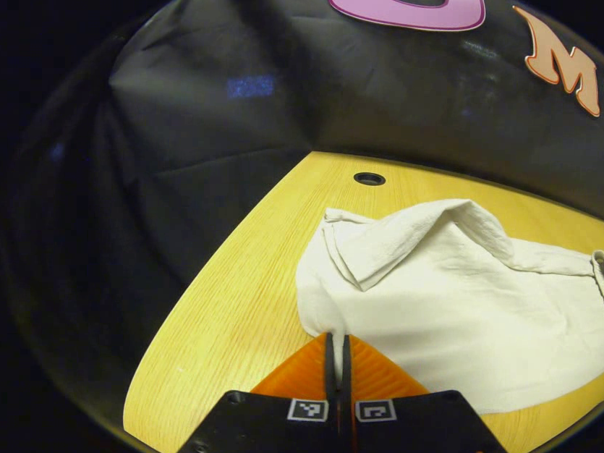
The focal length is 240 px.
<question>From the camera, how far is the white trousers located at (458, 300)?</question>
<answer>6 inches.</answer>
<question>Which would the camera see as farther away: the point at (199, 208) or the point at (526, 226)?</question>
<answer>The point at (199, 208).</answer>
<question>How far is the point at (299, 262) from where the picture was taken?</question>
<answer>8 inches.</answer>
